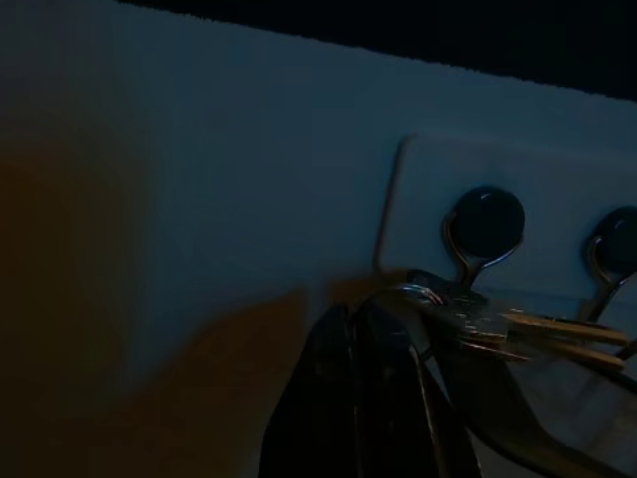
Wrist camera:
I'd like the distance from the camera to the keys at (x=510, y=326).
~11.5 centimeters
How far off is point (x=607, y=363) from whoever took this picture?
~12.6 centimeters
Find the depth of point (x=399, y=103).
~11.3 centimeters
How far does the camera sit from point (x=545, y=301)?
~12.6 centimeters
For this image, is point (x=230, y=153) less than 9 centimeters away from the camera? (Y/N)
N
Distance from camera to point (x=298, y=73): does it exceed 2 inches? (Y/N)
Y
